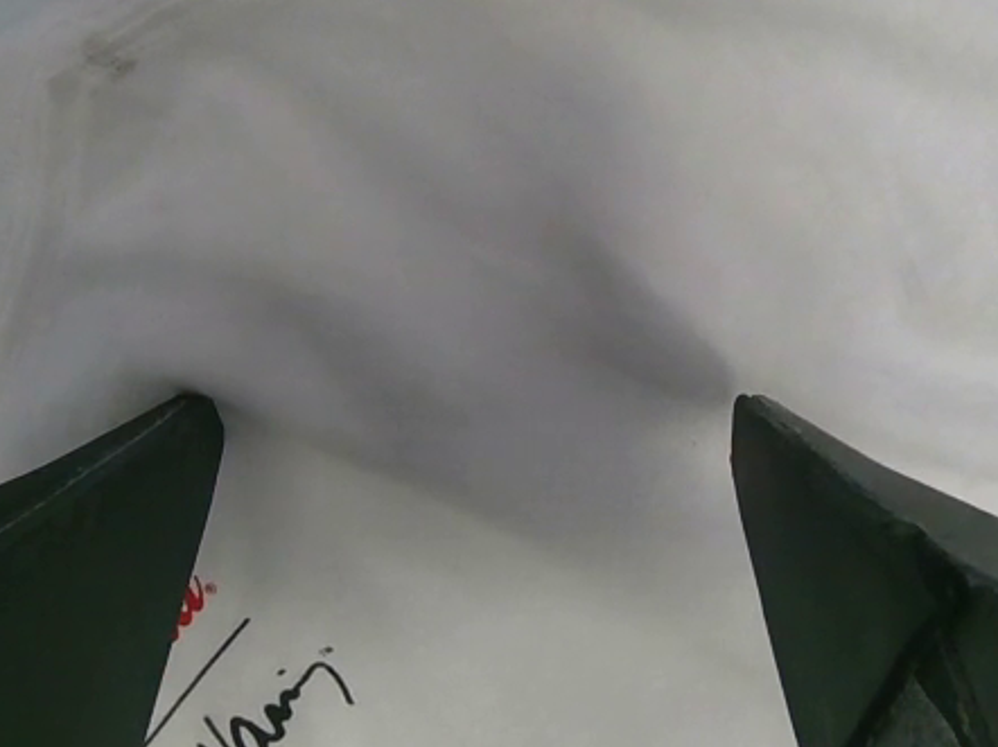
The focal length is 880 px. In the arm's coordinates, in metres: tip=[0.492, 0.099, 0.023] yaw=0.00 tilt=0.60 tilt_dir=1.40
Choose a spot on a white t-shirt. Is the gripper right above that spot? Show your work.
White t-shirt: pixel (714, 57)
Spot straight below the gripper: (467, 390)
Offset right in the image ≈ 0.041 m
Offset up in the image ≈ 0.059 m
Image right, in the arm's axes = (cos(yaw), sin(yaw)) = (cos(0.00), sin(0.00)) = (1.000, 0.000)
Image up, in the arm's axes = (-sin(yaw), cos(yaw)) = (0.000, 1.000)
Move = offset right × image right + offset up × image up = 0.041 × (1.000, 0.000) + 0.059 × (0.000, 1.000) = (0.041, 0.059) m
New position = tip + move = (0.492, 0.099) + (0.041, 0.059) = (0.533, 0.158) m
Distance to move = √(0.041² + 0.059²) = 0.072 m
Lined up (within 0.02 m)? 0.072 ≥ 0.02, so no
